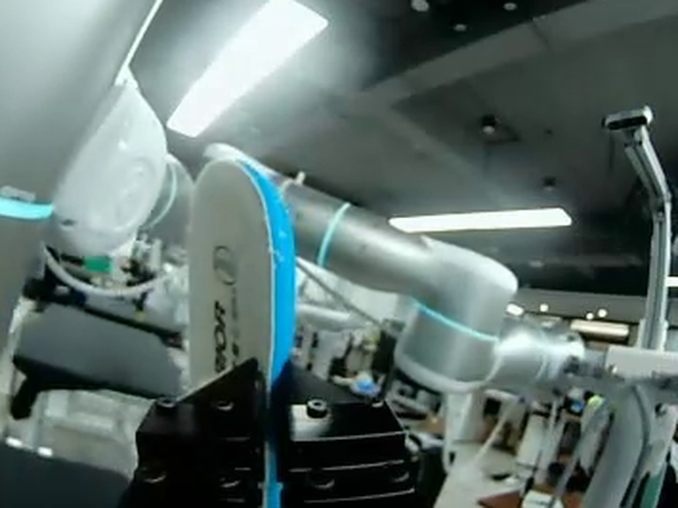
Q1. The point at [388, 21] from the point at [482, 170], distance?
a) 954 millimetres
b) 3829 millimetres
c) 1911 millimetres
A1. c)

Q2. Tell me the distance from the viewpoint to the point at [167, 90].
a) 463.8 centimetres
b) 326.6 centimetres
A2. b)

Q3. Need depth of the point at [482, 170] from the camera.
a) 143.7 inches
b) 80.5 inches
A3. a)

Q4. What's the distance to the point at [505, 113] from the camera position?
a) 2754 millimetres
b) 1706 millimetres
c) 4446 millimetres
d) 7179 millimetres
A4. a)

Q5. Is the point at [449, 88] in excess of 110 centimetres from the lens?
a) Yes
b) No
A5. a)

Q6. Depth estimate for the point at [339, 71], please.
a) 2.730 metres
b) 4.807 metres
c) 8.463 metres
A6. a)

